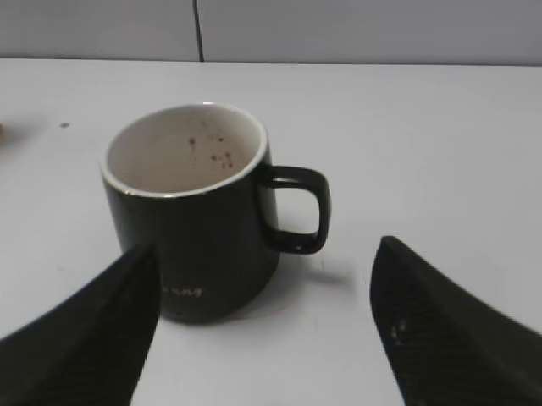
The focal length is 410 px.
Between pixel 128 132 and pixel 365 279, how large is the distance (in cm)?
15.5

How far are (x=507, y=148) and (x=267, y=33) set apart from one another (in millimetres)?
262

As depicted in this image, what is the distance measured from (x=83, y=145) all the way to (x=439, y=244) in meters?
0.290

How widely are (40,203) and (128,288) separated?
24.5 cm

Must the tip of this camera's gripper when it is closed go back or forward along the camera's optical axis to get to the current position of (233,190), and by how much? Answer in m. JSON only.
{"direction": "forward", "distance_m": 0.063}

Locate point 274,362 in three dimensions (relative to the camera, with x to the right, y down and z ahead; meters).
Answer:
(0.001, 0.087, 0.207)

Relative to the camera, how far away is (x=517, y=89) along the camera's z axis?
0.412m

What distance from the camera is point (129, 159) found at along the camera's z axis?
0.702 feet

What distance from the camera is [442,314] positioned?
3.25 inches

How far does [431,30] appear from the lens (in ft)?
1.427

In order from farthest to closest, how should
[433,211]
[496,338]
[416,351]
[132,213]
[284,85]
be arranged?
[284,85]
[433,211]
[132,213]
[416,351]
[496,338]

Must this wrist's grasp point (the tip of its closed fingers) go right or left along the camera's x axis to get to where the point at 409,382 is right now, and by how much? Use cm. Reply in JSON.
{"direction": "right", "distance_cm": 3.3}

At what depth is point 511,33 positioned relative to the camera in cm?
43.1

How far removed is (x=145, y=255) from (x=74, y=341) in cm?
3.6

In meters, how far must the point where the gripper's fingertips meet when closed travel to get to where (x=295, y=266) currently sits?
0.134

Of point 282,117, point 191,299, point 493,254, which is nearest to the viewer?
point 191,299

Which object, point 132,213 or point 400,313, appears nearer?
point 400,313

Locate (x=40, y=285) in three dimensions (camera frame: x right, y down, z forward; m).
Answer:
(-0.136, 0.057, 0.246)

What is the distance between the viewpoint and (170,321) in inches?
8.89

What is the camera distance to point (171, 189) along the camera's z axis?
0.831 ft

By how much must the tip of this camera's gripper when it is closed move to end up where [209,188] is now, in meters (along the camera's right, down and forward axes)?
(-0.026, -0.025, 0.057)

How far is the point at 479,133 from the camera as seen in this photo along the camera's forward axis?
0.356m

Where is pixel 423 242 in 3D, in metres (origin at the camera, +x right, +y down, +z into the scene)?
(0.095, 0.035, 0.264)

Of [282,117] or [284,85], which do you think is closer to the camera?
[282,117]

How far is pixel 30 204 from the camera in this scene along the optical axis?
0.299 metres

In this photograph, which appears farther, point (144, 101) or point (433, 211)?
point (144, 101)

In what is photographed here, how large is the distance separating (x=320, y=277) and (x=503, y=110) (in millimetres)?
260
